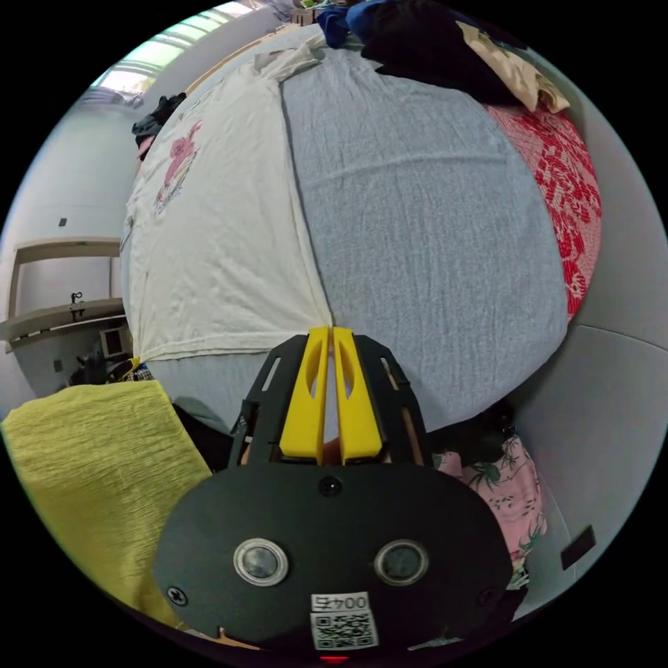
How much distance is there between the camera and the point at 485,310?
149 mm

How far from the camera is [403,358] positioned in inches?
7.14

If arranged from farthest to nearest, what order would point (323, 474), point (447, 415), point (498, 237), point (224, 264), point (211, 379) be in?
point (211, 379), point (224, 264), point (447, 415), point (498, 237), point (323, 474)

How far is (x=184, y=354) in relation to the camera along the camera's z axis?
0.984ft

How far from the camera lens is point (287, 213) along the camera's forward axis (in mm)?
188

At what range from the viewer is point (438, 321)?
0.542ft

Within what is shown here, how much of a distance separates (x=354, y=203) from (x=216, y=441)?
0.459 metres

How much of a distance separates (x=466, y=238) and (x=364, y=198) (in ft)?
0.351

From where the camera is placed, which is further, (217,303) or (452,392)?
(217,303)

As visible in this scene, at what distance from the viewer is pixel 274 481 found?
1.77 inches

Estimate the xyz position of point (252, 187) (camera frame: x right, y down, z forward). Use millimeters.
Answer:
(-110, -202, 198)

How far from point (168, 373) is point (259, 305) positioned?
0.342 meters

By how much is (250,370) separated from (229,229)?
0.198 m

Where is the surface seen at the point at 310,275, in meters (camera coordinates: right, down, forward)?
(-0.026, -0.066, 0.193)

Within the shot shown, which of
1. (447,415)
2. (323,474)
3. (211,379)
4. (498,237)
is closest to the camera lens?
(323,474)

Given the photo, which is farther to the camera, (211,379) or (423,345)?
(211,379)

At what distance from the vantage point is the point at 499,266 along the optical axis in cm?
13.6

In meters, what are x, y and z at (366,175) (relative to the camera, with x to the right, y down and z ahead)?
(0.032, -0.170, 0.159)

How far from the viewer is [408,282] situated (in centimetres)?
16.8

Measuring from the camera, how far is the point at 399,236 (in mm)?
162

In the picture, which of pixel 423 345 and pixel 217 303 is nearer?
pixel 423 345

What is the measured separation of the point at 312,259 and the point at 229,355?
0.589 ft

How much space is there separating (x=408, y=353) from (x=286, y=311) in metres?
0.136
